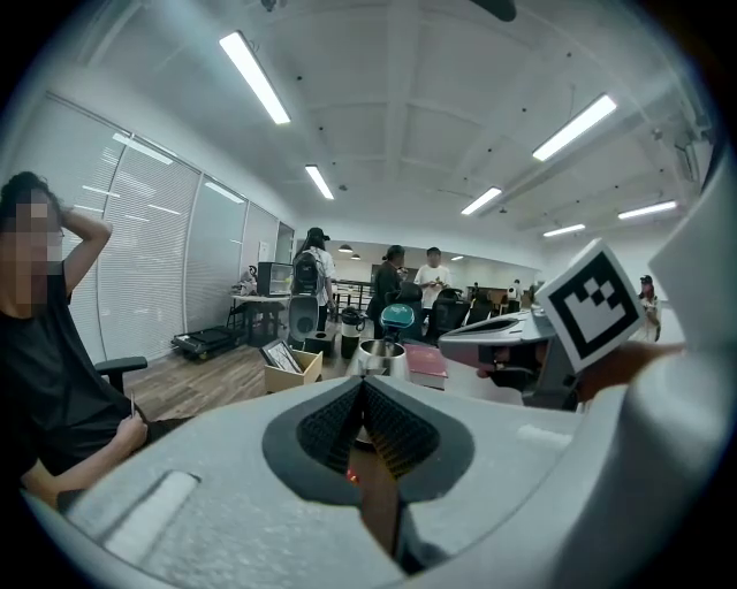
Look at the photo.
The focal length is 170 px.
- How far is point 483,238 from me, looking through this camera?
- 14.2 feet
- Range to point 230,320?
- 8.0 feet
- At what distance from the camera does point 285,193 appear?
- 12.1 feet
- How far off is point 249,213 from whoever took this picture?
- 8.9 feet
